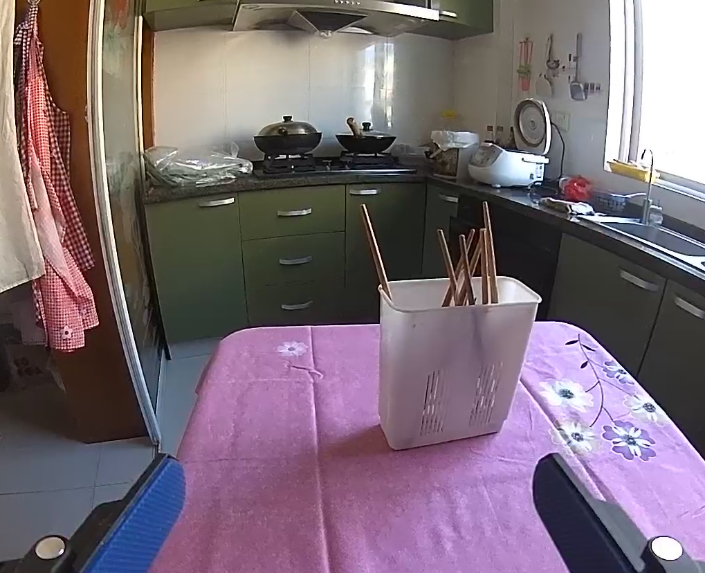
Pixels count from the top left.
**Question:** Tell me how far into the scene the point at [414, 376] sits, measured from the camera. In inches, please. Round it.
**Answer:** The point at [414, 376] has a depth from the camera of 14 inches.

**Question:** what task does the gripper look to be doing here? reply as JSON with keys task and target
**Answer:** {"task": "handling chopsticks at a holder on the table", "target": "chopsticks or their holder"}

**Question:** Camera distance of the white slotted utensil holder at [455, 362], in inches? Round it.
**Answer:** The white slotted utensil holder at [455, 362] appears at a camera distance of 14 inches.

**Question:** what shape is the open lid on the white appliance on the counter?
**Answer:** round

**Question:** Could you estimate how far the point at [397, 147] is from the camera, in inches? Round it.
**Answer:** The point at [397, 147] lies at roughly 93 inches from the camera.

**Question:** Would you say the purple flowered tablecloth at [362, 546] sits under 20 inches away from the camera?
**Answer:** yes

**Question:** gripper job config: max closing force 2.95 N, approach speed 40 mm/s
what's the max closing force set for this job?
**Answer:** The max closing force is set to 2.95 N.

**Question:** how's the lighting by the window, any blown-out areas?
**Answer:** yes, window is overexposed

